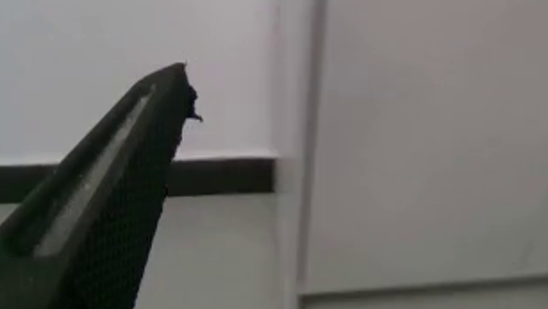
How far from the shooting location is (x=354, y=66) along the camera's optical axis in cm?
37.6

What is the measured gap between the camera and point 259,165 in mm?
756

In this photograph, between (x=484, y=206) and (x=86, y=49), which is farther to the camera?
(x=86, y=49)

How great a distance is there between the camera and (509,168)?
467mm

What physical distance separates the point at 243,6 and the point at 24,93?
251 millimetres

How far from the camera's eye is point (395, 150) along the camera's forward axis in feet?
1.438

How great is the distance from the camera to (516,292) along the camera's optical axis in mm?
694

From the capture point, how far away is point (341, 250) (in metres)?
0.522

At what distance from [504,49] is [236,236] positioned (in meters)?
0.459

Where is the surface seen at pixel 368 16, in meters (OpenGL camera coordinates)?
(0.059, 0.085, -0.350)

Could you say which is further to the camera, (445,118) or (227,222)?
(227,222)

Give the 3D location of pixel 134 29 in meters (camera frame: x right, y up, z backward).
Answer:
(-0.138, 0.129, -0.612)

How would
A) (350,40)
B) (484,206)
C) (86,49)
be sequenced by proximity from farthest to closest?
1. (86,49)
2. (484,206)
3. (350,40)

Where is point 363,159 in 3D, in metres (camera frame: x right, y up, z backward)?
(0.069, -0.004, -0.441)

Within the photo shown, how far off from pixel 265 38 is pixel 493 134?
11.20 inches

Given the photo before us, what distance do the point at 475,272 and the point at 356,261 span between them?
137mm

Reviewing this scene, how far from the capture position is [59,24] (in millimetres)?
604

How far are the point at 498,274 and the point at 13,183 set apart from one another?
55.3 cm

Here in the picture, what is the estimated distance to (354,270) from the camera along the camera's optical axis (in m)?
0.549

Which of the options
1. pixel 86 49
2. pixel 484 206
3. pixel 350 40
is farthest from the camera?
pixel 86 49

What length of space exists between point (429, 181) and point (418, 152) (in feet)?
0.125

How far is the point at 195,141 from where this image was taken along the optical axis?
71.9cm
